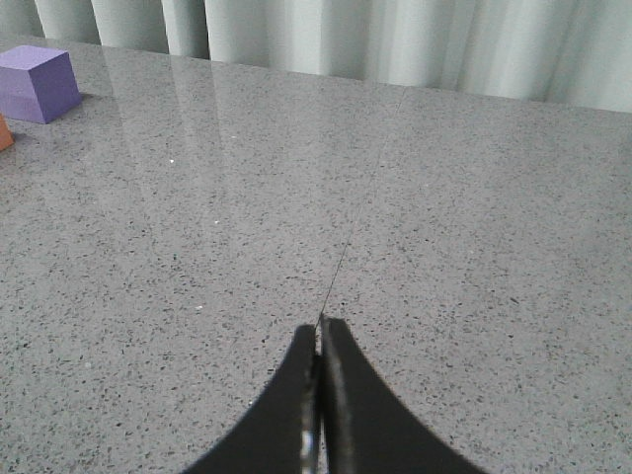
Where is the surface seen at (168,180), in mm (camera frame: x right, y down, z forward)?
(-132, -41, 445)

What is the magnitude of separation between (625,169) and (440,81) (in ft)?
0.844

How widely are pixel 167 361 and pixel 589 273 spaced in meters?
0.301

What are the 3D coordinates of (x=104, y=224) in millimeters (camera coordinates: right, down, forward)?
(-167, -1, 391)

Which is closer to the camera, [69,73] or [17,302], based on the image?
[17,302]

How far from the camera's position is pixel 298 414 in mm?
76

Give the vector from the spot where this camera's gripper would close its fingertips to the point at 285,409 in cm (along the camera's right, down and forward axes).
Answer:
(-0.7, -0.3, -3.9)

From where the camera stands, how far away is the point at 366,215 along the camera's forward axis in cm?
40.9

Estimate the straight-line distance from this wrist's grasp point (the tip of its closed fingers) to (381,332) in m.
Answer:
0.202

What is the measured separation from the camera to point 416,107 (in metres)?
0.581

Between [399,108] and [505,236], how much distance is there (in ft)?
0.798

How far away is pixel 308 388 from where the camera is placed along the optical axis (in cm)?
8.4

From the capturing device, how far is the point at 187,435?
0.254 meters

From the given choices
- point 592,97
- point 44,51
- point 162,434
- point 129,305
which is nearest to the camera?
point 162,434

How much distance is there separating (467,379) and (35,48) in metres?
0.545

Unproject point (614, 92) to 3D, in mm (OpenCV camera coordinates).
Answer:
(365, -161, 593)

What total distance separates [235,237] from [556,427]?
0.246m

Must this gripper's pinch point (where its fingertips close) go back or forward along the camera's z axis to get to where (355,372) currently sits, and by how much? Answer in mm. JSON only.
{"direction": "back", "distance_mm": 29}

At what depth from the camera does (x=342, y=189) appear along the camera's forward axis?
440mm

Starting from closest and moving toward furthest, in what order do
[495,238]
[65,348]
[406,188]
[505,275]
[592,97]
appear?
[65,348], [505,275], [495,238], [406,188], [592,97]

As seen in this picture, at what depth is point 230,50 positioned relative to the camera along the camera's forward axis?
2.251 ft

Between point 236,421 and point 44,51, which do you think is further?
point 44,51

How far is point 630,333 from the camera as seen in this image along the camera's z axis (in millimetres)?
316

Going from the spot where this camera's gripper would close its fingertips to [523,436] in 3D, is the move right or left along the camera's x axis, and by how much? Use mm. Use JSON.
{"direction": "right", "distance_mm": 108}

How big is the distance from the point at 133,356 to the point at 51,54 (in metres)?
0.385

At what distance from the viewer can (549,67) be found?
0.610 meters

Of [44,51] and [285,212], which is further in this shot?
[44,51]
